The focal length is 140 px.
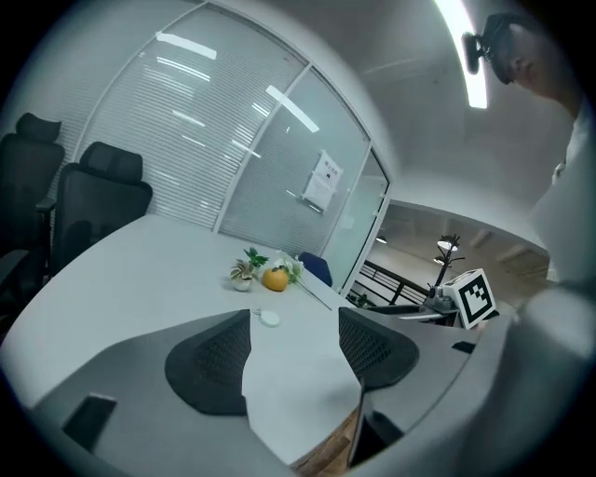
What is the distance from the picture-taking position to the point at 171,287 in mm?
262

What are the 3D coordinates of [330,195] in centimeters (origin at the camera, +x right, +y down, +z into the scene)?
(32.9, -43.7, 131.7)

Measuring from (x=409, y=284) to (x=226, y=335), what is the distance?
2.371 metres

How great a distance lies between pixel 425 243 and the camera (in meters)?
2.448

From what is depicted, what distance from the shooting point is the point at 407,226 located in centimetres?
279.4

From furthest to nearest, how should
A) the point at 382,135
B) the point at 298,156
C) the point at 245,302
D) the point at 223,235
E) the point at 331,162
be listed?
the point at 382,135, the point at 331,162, the point at 298,156, the point at 223,235, the point at 245,302

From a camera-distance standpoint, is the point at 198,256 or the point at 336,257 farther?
the point at 336,257

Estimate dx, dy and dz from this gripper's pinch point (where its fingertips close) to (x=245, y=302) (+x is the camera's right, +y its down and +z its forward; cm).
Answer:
(-15.0, 12.1, 25.0)

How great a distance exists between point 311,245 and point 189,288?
120.3 cm

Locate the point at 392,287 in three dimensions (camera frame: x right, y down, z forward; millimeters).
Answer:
(1652, 820, 2075)

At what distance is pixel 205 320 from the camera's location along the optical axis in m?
0.062

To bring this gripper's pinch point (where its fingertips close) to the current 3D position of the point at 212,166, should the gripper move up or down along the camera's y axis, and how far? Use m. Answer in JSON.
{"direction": "up", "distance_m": 0.509}

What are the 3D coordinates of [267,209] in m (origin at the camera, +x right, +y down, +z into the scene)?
(-0.218, -0.234, 1.045)

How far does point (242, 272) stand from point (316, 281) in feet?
1.687

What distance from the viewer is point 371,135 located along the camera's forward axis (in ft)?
4.487

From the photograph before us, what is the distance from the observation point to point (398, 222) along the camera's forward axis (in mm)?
2920

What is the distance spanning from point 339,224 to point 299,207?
0.566 metres

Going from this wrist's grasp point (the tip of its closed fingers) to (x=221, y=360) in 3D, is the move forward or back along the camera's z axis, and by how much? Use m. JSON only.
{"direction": "back", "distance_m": 0.057}

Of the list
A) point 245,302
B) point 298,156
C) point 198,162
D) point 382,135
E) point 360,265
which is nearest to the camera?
point 245,302

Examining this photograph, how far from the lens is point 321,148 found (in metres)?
1.116

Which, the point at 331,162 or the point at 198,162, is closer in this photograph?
the point at 198,162

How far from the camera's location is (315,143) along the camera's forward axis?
106.7cm

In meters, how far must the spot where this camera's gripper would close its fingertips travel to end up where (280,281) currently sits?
0.401

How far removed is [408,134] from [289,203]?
250.1cm

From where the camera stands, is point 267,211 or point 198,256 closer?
point 198,256

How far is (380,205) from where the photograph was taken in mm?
2083

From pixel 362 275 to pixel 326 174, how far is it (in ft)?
6.776
